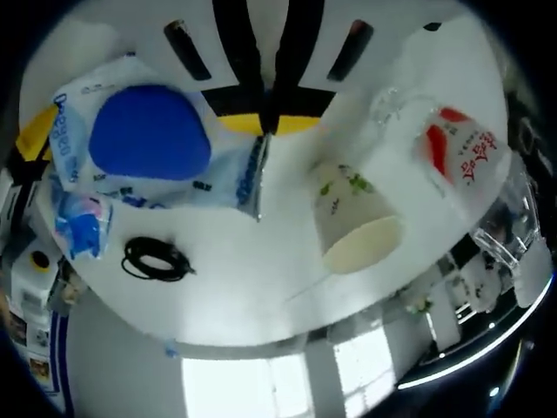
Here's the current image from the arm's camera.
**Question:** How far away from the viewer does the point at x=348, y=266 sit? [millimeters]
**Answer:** 134mm

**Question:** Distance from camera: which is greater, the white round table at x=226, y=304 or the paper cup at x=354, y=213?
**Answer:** The white round table

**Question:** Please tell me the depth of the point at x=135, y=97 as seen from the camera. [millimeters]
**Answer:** 77mm

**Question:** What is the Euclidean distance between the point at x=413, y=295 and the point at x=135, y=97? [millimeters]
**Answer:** 3151mm

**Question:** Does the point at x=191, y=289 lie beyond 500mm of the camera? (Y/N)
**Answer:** N

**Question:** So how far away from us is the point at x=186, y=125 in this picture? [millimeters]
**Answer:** 102mm

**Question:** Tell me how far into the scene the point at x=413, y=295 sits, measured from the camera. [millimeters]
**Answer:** 1927mm

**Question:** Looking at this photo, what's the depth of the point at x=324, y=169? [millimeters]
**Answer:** 142mm

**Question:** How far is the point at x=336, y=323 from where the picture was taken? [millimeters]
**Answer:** 1965mm

